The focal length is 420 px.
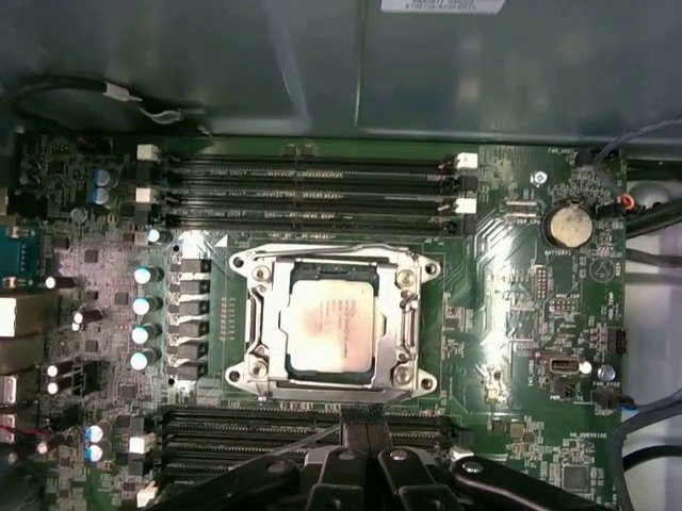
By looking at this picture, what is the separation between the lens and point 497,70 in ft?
0.453

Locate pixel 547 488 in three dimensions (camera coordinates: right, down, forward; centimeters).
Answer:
(4.9, 5.3, 9.8)

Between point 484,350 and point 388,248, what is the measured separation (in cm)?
6.9

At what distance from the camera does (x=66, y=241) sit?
209 millimetres

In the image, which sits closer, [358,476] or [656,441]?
[358,476]

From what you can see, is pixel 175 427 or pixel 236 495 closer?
pixel 236 495

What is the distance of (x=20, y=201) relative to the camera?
19.3 cm

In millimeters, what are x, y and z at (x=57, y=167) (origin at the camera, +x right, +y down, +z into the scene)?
(-142, -47, 211)

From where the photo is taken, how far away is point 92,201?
21.0 cm

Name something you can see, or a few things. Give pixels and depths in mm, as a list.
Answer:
- silvery cpu cover (278, 286): 201 mm
- thin metal rod (304, 442): 200 mm

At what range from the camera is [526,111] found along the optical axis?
0.172 m

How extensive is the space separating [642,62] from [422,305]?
125 mm

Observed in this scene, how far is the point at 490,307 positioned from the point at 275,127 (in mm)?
136

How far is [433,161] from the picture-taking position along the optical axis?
20.5 centimetres

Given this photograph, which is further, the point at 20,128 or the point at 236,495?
the point at 20,128

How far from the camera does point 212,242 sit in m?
0.208

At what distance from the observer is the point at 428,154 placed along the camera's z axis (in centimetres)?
20.6

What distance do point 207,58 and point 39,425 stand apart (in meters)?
0.195
